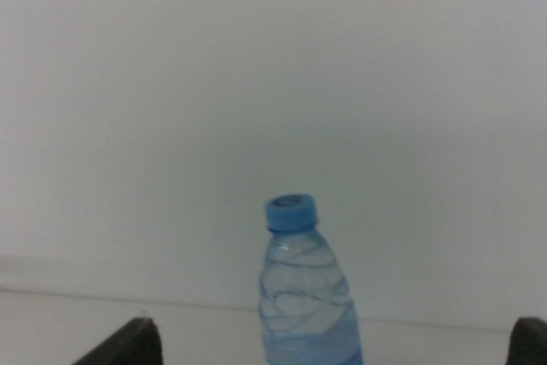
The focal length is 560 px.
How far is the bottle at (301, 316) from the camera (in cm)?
37.9
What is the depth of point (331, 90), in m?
0.456
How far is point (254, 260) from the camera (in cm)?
55.0
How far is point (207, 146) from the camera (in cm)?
51.5
